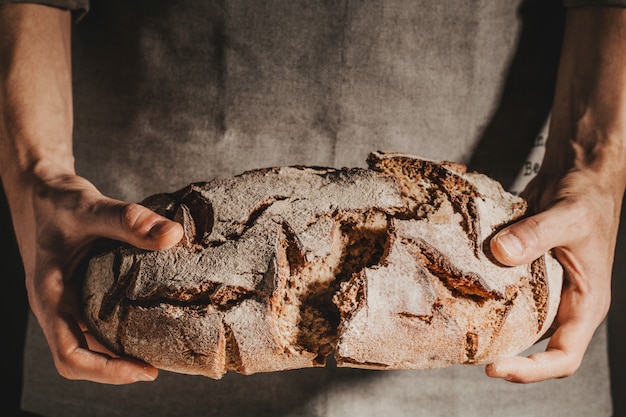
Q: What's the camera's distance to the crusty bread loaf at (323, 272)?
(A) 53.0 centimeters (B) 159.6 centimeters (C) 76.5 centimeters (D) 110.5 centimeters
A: (A) 53.0 centimeters
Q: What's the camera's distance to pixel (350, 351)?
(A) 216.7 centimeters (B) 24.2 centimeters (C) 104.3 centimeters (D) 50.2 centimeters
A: (D) 50.2 centimeters
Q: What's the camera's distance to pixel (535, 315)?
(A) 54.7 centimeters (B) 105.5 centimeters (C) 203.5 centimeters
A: (A) 54.7 centimeters
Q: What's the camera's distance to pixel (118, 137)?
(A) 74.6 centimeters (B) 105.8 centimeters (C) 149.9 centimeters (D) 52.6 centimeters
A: (A) 74.6 centimeters
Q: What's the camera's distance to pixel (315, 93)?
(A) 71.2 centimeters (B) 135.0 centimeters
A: (A) 71.2 centimeters
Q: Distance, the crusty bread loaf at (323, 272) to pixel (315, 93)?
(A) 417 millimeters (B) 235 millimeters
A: (B) 235 millimeters
